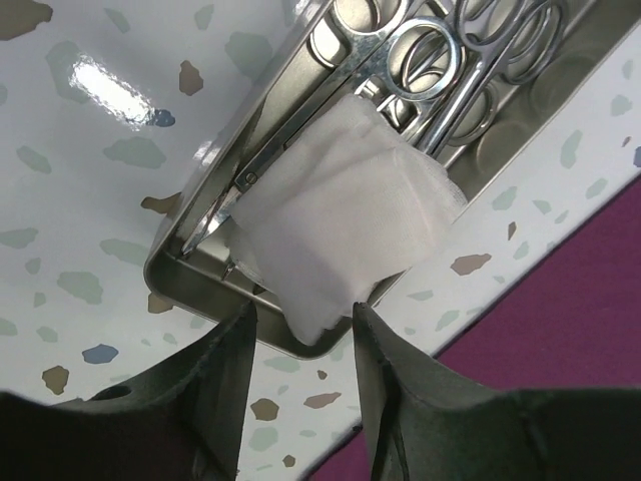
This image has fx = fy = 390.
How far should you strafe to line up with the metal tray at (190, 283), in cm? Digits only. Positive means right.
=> -4.9
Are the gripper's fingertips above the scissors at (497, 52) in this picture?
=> no
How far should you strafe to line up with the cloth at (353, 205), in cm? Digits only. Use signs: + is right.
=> +1.8
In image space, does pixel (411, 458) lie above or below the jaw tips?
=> below
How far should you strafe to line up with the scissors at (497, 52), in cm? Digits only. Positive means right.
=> +7.1
